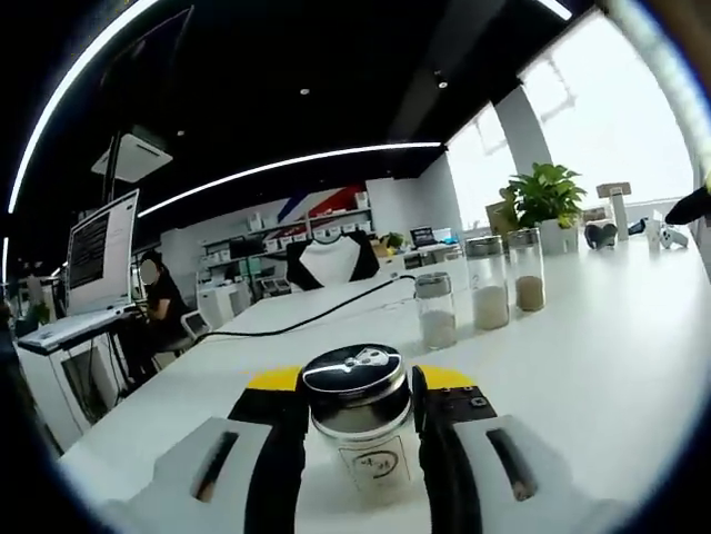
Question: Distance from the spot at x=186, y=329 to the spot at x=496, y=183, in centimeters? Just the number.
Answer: 397.5

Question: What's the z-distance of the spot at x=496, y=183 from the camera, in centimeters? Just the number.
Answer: 285.4

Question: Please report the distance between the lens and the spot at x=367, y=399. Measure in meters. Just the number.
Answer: 0.074

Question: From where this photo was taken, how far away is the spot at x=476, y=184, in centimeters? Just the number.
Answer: 333.6

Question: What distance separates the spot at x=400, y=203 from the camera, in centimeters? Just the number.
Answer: 519.2

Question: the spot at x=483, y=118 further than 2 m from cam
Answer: yes

